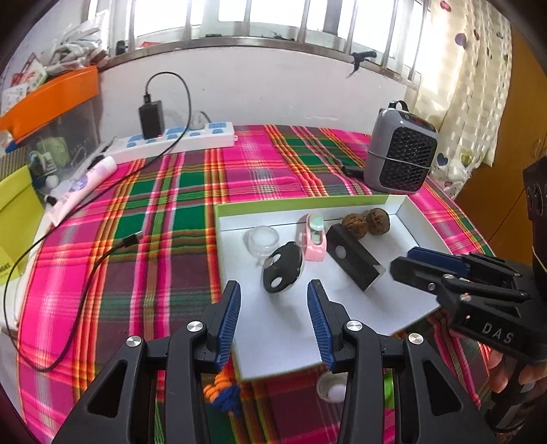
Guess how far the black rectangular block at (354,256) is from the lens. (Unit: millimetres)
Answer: 174 mm.
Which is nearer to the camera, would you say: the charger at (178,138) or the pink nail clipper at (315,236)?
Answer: The pink nail clipper.
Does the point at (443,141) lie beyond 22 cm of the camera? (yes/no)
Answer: Yes.
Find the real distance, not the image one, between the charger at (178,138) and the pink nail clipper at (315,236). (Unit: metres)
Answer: 0.282 m.
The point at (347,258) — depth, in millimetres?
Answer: 179 mm.
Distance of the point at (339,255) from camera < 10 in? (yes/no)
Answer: Yes.
